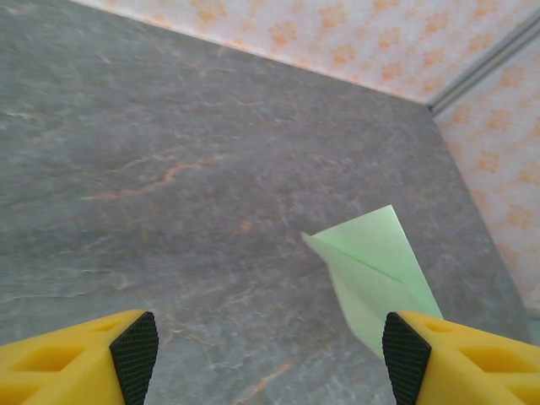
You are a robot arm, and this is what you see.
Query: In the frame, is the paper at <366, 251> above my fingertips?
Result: Yes.
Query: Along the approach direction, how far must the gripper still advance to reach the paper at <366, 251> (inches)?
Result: Approx. 5.3 inches.
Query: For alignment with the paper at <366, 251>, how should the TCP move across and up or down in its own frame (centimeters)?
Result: It's 7.0 centimeters right and 6.5 centimeters down.
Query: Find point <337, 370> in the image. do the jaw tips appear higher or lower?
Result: In the image, the jaw tips appear higher than point <337, 370>.
